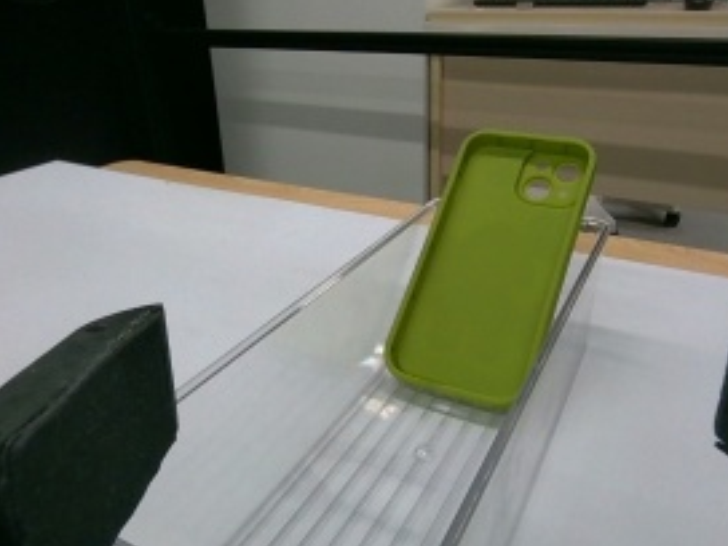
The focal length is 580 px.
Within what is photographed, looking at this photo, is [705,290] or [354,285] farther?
[705,290]

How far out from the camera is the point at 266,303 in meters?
0.383

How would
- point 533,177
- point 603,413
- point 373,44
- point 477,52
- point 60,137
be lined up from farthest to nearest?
1. point 60,137
2. point 373,44
3. point 477,52
4. point 533,177
5. point 603,413

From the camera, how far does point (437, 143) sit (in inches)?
62.69

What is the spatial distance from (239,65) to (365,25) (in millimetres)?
483

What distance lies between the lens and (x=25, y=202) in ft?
1.942

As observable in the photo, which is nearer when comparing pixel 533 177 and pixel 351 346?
pixel 351 346

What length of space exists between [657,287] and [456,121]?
4.068 feet

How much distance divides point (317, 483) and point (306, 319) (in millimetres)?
67

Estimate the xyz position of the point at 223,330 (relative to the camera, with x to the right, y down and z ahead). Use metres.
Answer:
(-0.084, 0.035, 0.355)

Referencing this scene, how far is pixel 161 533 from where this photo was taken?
0.190 meters

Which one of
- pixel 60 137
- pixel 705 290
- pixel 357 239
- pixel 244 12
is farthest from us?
pixel 244 12

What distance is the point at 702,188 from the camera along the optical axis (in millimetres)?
1300

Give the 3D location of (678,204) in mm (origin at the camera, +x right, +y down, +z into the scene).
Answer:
(746, -162, 1341)

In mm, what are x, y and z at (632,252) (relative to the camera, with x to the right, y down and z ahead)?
(227, -17, 478)

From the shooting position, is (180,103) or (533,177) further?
(180,103)

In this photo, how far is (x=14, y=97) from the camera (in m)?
1.419

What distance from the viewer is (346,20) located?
1.539 meters

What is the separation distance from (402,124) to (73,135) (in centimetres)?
86.1

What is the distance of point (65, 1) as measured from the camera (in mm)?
1471

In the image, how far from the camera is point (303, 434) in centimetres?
25.1

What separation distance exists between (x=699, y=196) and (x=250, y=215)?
46.48 inches

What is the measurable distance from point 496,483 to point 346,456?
10.8 centimetres
